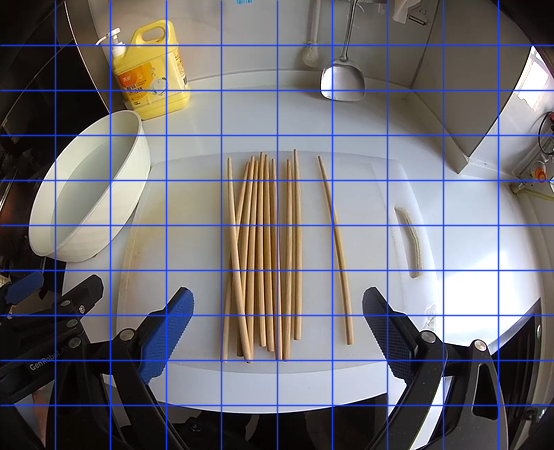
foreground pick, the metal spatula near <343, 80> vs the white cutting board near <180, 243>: the white cutting board
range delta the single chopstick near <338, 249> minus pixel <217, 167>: -5.3 centimeters
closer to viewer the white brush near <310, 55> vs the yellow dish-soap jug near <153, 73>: the yellow dish-soap jug
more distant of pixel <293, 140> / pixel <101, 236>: pixel <293, 140>
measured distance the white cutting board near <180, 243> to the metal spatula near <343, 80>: 41.0 centimeters
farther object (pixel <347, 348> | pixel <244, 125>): pixel <244, 125>
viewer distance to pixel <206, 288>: 20.9 centimeters
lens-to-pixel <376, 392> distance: 16.1 centimeters
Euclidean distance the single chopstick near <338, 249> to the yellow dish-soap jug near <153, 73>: 44.4 centimeters
